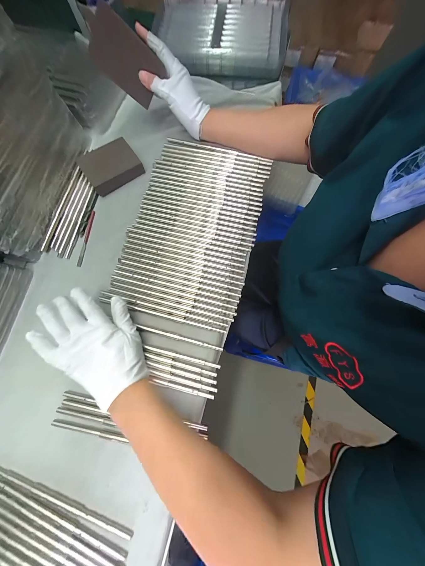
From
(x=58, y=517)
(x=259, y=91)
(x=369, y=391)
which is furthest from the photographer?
(x=259, y=91)

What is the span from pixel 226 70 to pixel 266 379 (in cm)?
112.8

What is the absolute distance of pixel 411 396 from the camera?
140 millimetres

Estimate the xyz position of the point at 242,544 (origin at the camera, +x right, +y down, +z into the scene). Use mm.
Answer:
(24, 209, 151)

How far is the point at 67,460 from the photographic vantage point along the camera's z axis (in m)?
0.256

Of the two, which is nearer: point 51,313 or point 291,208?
point 51,313

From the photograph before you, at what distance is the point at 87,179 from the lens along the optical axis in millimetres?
338

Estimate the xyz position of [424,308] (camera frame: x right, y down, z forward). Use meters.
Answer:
(0.138, 0.016, 0.124)

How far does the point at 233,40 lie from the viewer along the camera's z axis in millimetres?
503

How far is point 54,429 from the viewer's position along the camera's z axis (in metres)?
0.265

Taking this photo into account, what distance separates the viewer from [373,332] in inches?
6.50

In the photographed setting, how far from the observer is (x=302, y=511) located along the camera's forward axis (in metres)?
0.160

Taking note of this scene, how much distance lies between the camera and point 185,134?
374 millimetres

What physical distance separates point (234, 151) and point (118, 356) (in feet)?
1.296

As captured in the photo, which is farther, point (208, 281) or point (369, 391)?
point (208, 281)

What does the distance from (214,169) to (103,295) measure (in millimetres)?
299

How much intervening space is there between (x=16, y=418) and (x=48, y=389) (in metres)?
0.055

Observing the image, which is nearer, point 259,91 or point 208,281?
point 208,281

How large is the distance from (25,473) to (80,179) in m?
0.454

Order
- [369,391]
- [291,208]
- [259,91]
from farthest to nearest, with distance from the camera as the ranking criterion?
[291,208], [259,91], [369,391]

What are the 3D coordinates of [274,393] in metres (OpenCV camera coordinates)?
(0.312, 0.553, 0.949)

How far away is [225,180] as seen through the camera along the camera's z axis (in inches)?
13.65

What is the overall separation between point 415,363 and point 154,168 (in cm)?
44.3
